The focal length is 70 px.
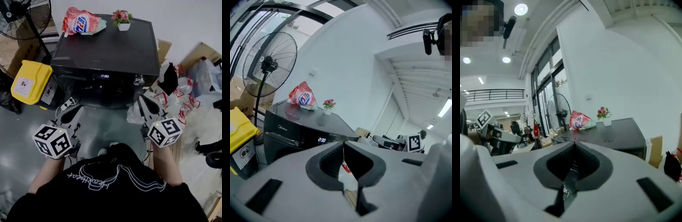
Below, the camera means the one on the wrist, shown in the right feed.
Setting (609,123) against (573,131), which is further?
(573,131)

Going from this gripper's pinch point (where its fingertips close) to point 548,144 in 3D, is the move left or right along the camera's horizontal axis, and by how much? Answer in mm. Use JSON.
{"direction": "left", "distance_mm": 467}

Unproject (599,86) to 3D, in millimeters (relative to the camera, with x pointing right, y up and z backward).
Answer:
(435, 379, -919)

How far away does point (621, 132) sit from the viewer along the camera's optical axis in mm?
278

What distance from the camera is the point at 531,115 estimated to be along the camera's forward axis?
2.924m

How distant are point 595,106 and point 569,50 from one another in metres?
1.453

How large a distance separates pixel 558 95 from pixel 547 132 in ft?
6.062

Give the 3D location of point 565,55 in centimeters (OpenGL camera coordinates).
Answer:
(-14.9, 134.7, -131.4)

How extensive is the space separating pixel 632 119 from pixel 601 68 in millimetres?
853

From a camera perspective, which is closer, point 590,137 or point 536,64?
point 590,137

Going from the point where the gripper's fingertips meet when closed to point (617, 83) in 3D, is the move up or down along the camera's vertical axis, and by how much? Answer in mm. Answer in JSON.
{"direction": "up", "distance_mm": 431}

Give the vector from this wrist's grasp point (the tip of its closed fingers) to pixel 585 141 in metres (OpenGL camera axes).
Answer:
(0.076, -0.109, -0.206)

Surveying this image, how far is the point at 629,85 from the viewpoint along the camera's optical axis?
63.9cm

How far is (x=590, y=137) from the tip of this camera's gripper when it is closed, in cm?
28.9

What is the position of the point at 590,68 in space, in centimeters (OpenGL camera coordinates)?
(32.8, 72.8, -96.4)

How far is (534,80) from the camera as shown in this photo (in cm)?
344.3

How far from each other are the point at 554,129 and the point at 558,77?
165.5 cm

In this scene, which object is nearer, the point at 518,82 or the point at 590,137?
the point at 590,137

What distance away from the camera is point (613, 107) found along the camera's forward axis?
81.3 centimetres

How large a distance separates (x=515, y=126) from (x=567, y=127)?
240.3cm

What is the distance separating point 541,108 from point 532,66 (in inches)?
112.52

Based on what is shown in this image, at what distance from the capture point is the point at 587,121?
55.5 cm

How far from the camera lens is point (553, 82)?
7.166ft

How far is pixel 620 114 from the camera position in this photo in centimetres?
75.5

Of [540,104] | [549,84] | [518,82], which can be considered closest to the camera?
[549,84]

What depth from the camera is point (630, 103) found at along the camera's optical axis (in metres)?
0.657

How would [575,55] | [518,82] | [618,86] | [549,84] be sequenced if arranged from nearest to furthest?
[618,86] → [575,55] → [549,84] → [518,82]
